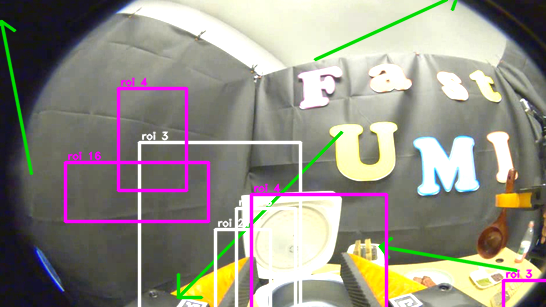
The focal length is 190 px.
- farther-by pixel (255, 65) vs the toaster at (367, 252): 1018 millimeters
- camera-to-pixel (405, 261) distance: 584 millimeters
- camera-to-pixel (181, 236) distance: 714 millimeters
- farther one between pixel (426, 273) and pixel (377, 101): pixel (377, 101)
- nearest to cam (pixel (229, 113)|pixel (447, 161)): pixel (447, 161)
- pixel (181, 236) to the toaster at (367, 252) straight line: 803 millimeters
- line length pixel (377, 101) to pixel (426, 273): 1016 millimeters
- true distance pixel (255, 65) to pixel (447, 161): 1638 millimeters
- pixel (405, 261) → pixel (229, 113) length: 1401 millimeters
